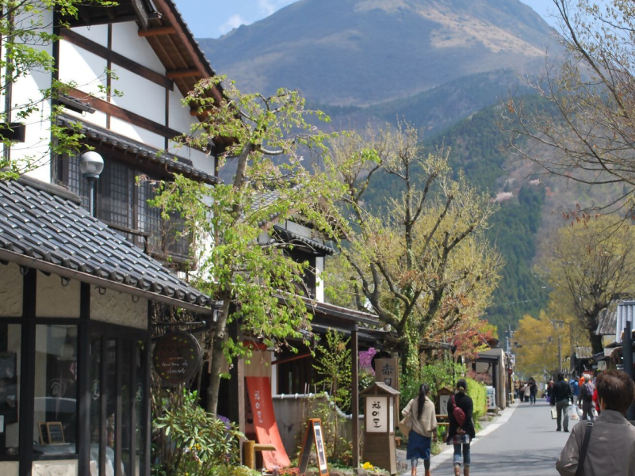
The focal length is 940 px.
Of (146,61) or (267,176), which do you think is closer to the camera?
(267,176)

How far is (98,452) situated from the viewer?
34.8 ft

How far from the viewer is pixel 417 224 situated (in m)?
37.3

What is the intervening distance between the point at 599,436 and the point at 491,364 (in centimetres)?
6045

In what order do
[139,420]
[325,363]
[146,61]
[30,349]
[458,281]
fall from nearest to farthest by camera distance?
[30,349] < [139,420] < [146,61] < [325,363] < [458,281]

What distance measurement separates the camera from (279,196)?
46.1 feet

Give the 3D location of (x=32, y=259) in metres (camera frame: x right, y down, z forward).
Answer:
(-2.54, 0.19, 8.47)

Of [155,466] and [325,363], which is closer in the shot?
[155,466]

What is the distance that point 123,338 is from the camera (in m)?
11.3

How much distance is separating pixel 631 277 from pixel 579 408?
28.2m

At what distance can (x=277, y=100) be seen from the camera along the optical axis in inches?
550

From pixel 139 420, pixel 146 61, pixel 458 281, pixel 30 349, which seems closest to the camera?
pixel 30 349

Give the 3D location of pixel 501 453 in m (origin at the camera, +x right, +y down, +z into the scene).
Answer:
(4.72, 5.53, 24.02)

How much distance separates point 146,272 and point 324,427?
987cm

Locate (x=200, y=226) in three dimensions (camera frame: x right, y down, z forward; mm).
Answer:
(-1706, -162, 13882)

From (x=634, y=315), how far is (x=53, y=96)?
34.6 metres

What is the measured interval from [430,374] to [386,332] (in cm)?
299

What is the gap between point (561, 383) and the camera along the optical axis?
2965 centimetres

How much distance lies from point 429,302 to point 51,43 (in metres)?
21.5

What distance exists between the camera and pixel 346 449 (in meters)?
19.9

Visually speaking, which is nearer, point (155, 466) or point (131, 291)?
point (131, 291)

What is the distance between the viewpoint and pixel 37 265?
858cm

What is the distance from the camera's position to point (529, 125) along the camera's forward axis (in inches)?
682
